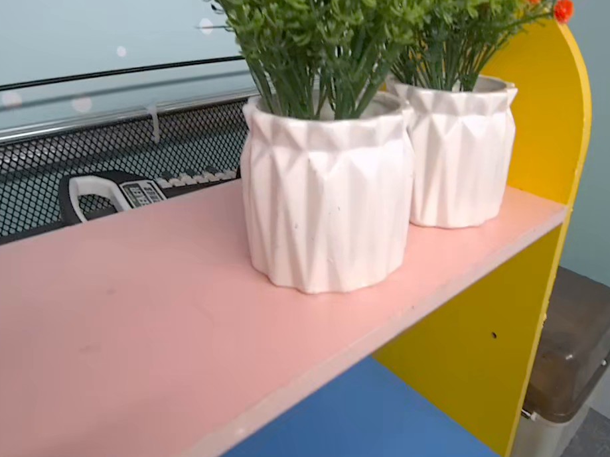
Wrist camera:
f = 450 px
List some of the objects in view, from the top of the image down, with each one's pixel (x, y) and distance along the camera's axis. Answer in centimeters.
- white ceramic flower pot: [462, 142]; 26.2 cm
- white ceramic flower pot: [327, 203]; 20.4 cm

